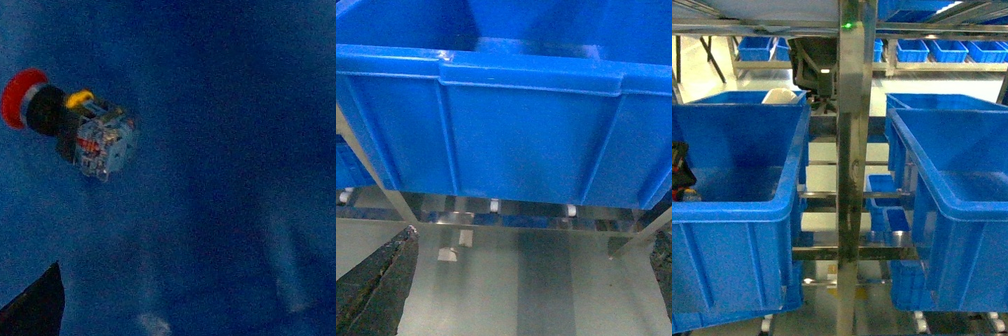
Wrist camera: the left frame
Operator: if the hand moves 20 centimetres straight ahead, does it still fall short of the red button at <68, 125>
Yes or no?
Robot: no
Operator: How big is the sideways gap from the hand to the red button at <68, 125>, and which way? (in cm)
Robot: 6.7 centimetres to the left
